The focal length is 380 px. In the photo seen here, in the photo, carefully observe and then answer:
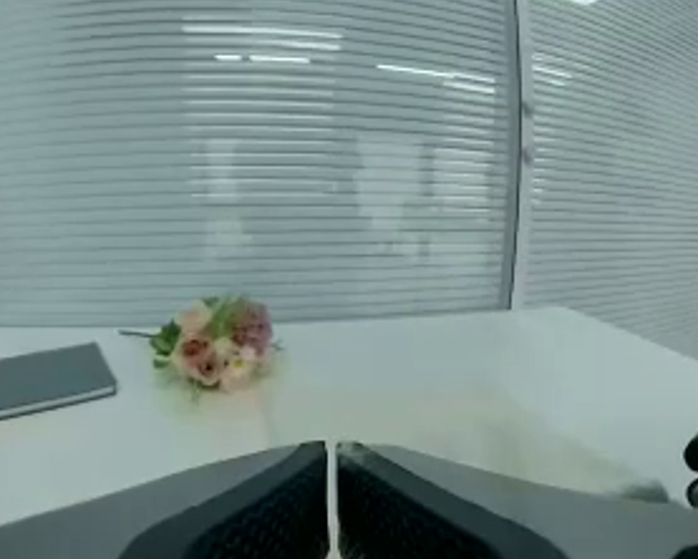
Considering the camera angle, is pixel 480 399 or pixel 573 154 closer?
pixel 480 399

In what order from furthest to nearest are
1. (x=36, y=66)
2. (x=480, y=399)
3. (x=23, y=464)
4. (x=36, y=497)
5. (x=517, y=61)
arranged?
(x=517, y=61), (x=36, y=66), (x=480, y=399), (x=23, y=464), (x=36, y=497)

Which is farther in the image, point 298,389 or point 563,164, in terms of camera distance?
point 563,164

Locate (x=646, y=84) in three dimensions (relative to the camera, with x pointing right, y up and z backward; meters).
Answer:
(0.757, 0.478, -0.752)

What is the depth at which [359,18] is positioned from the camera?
58.4 cm

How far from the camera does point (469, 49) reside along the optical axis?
642mm

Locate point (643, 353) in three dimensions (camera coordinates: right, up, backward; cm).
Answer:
(46.2, -12.2, -51.4)

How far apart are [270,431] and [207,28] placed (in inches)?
24.13

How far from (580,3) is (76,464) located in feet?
3.822

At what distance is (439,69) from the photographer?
638 mm

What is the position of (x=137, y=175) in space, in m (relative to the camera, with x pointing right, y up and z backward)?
(-0.345, 0.169, -0.553)

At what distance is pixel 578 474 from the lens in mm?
280

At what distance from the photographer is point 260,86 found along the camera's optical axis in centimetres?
57.3

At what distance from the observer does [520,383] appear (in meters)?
0.444

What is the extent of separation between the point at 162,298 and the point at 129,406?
274 millimetres

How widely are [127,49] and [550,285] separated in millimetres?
940

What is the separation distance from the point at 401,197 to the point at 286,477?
625mm

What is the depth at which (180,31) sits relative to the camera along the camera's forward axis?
1.705 feet

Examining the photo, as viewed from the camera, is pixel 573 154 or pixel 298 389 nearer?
pixel 298 389

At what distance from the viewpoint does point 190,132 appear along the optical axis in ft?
1.838

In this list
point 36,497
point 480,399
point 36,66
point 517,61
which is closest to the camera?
point 36,497

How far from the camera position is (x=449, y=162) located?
681mm

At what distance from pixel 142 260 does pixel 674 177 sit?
1270 mm
